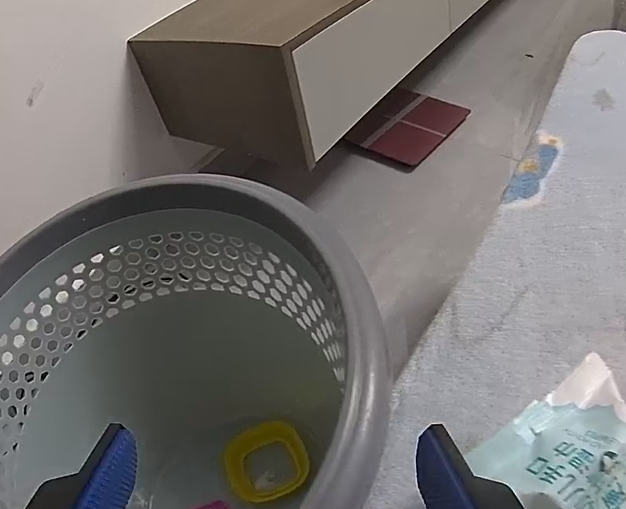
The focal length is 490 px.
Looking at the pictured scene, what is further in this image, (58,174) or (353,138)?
(353,138)

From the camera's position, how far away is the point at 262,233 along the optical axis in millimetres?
265

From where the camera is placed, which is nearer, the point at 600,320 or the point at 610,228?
the point at 600,320

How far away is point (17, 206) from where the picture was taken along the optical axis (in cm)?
64.6

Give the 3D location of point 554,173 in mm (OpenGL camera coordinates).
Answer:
(143, 52, -265)

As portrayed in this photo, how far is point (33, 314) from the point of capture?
289 millimetres

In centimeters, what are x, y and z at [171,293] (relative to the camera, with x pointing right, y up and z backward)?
(-9.9, -2.6, -33.5)

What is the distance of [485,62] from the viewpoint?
124.2cm

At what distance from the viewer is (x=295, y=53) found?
58.7cm

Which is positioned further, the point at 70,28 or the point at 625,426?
the point at 70,28

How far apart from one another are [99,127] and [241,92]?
9.82 inches

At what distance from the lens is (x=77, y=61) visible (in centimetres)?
65.1

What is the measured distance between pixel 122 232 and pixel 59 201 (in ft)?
1.644

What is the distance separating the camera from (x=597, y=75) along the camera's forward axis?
33.9cm

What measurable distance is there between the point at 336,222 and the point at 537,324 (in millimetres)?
702

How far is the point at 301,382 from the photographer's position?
1.149 feet

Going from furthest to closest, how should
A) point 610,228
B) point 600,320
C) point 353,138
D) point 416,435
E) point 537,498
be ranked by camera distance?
point 353,138 > point 610,228 > point 600,320 > point 416,435 > point 537,498

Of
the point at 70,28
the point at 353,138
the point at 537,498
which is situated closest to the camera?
the point at 537,498

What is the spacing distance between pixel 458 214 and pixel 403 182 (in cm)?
13.1

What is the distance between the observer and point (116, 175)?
0.785 meters

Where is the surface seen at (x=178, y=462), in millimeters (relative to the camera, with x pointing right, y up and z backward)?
(-126, -194, -421)

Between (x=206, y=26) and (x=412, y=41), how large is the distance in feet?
1.243

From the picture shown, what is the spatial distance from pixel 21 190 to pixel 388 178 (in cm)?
65.9
